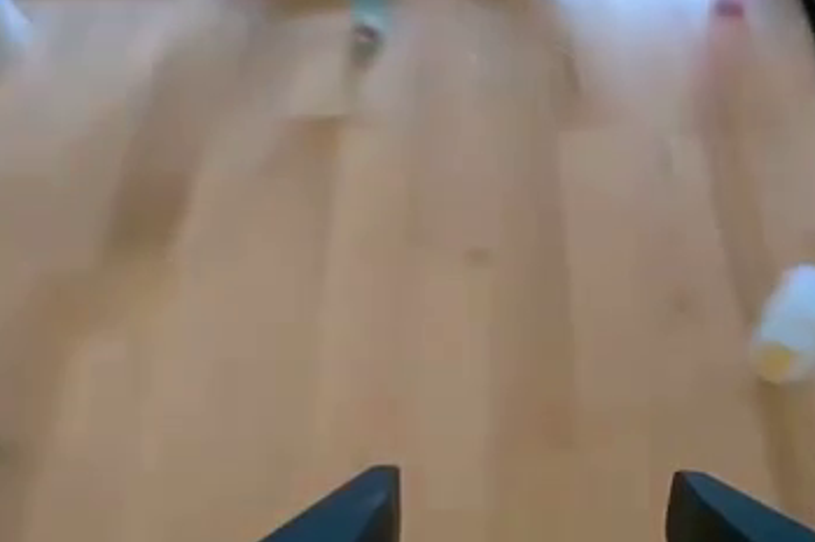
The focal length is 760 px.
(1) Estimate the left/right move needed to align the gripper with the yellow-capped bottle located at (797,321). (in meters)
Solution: right 0.144
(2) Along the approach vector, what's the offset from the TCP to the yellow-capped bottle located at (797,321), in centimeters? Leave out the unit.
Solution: 24.8
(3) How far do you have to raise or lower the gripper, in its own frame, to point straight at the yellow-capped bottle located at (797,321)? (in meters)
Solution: down 0.042
